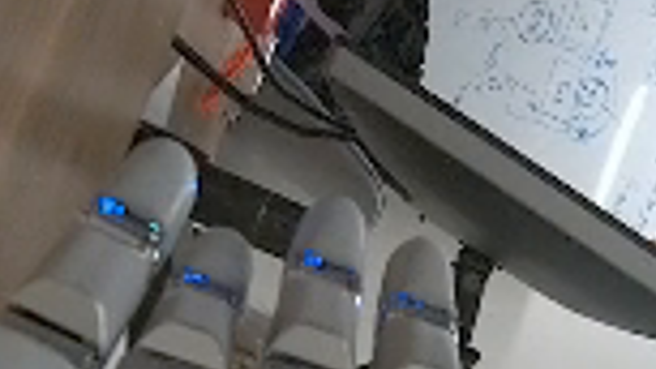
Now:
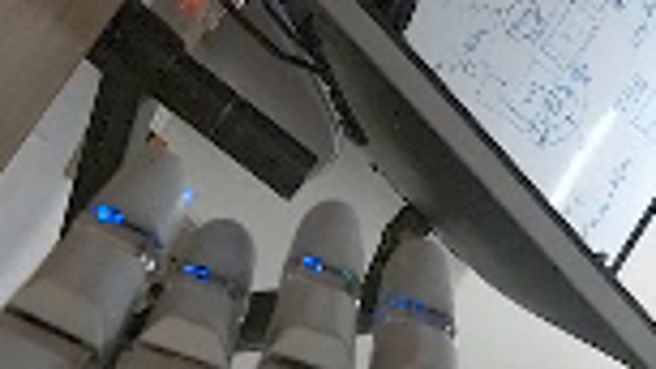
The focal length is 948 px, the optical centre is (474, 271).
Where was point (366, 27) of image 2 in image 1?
[384, 86]
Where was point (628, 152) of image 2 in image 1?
out of view
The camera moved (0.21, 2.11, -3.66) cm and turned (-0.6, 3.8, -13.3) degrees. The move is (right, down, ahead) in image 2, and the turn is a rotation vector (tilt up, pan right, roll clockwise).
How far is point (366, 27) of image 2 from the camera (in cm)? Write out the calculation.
In image 1: (384, 86)
Lens distortion: small, but non-square pixels can throw off triangulation
Depth: about 64.2 cm
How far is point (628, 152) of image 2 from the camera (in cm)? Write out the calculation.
In image 1: out of view, so can't triangulate
Depth: about 218.4 cm
